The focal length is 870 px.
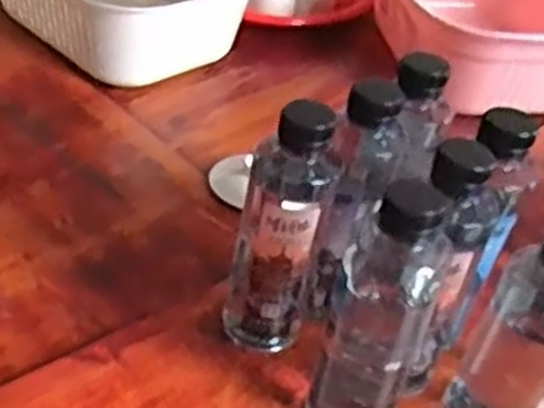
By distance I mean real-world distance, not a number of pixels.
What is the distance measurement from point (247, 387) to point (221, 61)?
0.454m

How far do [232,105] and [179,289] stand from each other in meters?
0.269

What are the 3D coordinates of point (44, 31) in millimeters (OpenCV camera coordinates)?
(-235, -180, 885)

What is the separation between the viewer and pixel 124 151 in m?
0.787

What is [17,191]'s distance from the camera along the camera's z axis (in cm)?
72.1

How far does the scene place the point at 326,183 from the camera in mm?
527

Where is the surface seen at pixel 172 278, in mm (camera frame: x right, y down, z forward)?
(-78, 59, 678)

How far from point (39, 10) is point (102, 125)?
0.523 ft

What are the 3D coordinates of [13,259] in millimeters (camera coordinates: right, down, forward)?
(-199, 43, 650)

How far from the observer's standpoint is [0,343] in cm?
58.3

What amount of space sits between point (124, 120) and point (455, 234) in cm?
40.7

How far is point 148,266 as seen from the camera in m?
0.678

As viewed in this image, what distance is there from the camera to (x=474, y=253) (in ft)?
1.724

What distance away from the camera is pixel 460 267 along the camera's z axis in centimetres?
51.7

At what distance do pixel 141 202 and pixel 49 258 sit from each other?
0.106 metres

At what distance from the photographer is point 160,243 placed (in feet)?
2.298

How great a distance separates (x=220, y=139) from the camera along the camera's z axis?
83.2 centimetres
